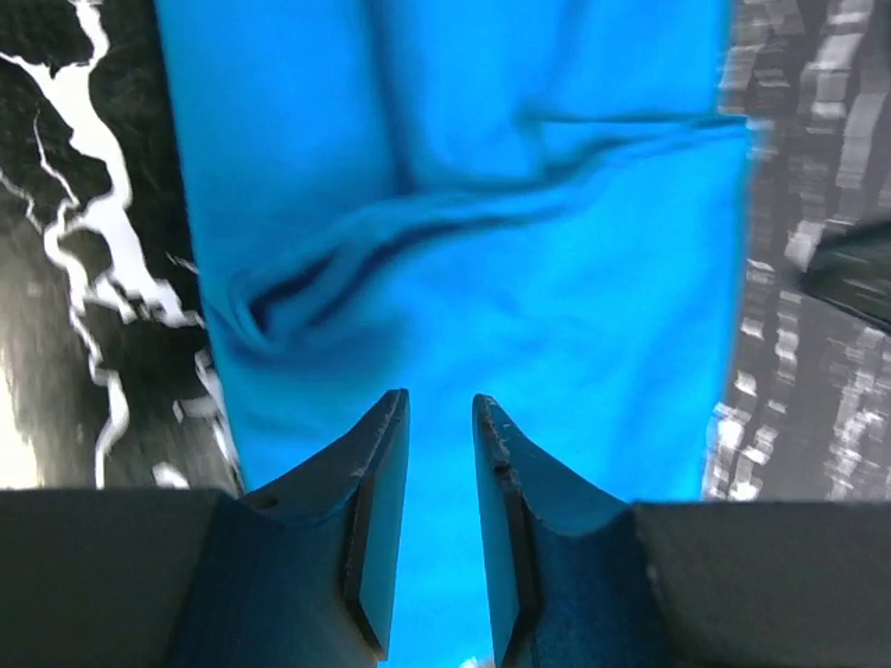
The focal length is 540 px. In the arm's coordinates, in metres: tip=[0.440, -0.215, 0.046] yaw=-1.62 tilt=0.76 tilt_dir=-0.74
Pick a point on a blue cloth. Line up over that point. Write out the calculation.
Blue cloth: pixel (453, 198)
Where the gripper would land: (403, 382)
Gap right in the image ≈ 0.014 m
Gap up in the image ≈ 0.055 m
Image right, in the arm's axes = (cos(yaw), sin(yaw)) = (cos(-1.62), sin(-1.62)) = (-0.049, -0.999)
Image up, in the arm's axes = (-sin(yaw), cos(yaw)) = (0.999, -0.049)
Move = gap right * image right + gap up * image up = 0.014 * (-0.049, -0.999) + 0.055 * (0.999, -0.049) = (0.054, -0.017) m
New position = tip + move = (0.440, -0.215) + (0.054, -0.017) = (0.494, -0.232) m
Length of the move = sqrt(0.054^2 + (-0.017)^2) = 0.057 m
Lined up already (within 0.02 m)? 0.057 >= 0.02, so no
